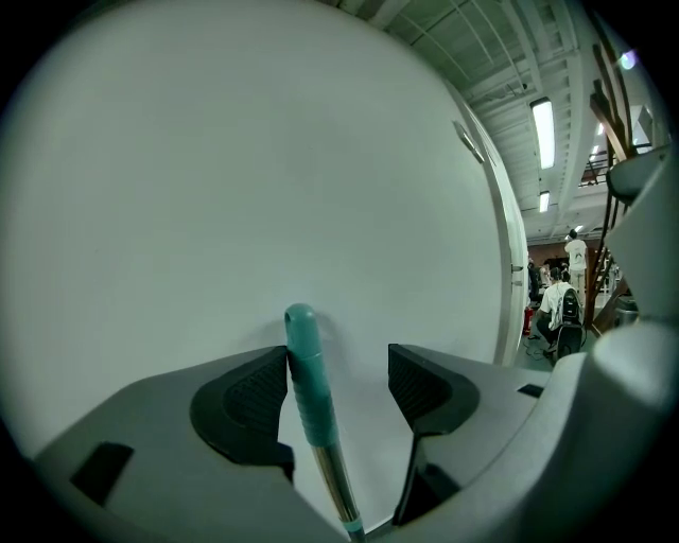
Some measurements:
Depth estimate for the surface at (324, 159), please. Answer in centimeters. 12.2 centimeters
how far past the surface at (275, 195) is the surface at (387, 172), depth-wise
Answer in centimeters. 5.6 centimeters
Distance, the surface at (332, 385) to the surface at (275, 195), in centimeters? 15.5 centimeters
